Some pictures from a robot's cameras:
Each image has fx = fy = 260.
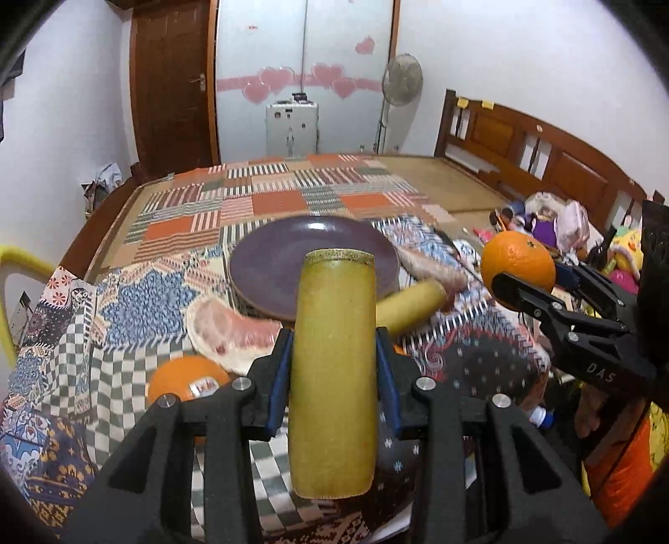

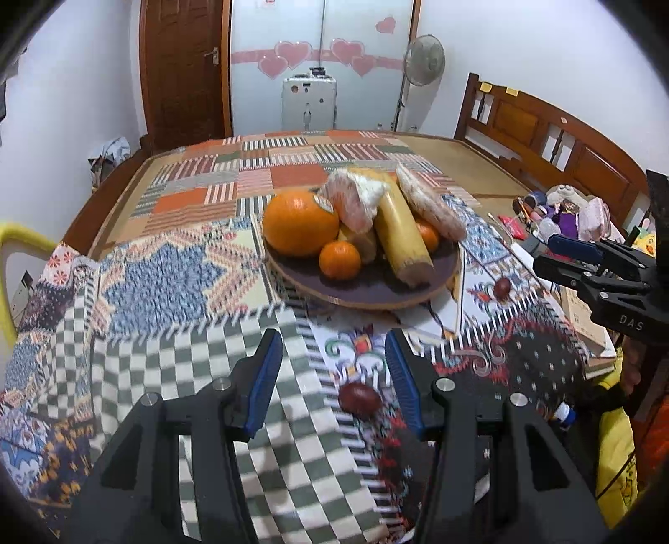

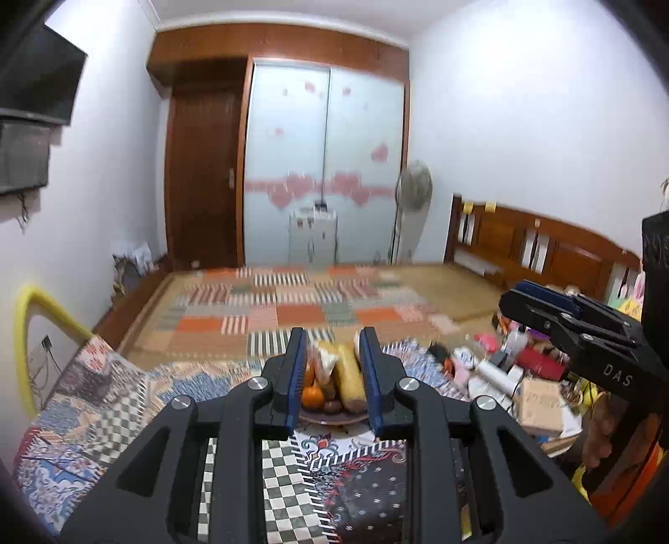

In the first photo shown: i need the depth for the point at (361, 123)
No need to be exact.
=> About 204cm.
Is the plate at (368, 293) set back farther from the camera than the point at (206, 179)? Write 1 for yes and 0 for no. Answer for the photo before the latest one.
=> 0
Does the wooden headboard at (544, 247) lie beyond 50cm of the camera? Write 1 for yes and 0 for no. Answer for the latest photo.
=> 1
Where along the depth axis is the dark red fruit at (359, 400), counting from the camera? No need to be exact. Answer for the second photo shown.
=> Depth: 14cm.
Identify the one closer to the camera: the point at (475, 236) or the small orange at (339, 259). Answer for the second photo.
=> Going with the small orange at (339, 259).
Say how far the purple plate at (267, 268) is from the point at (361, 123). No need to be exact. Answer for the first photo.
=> I'd say 220cm.
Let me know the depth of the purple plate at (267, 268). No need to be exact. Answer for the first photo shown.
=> Close to 29cm.
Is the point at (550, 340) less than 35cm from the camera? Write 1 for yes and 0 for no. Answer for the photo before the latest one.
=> 1
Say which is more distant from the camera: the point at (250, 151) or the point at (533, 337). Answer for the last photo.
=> Farther: the point at (250, 151)
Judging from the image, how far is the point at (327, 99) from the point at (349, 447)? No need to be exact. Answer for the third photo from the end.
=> Around 228cm, point to point.
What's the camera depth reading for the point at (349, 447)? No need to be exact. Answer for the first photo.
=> Looks like 8cm.
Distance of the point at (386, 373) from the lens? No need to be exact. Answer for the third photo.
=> It's about 8cm away.
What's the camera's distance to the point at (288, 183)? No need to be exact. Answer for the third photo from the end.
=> Estimated at 99cm.
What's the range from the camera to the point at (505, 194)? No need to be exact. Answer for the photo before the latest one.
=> Maybe 91cm.
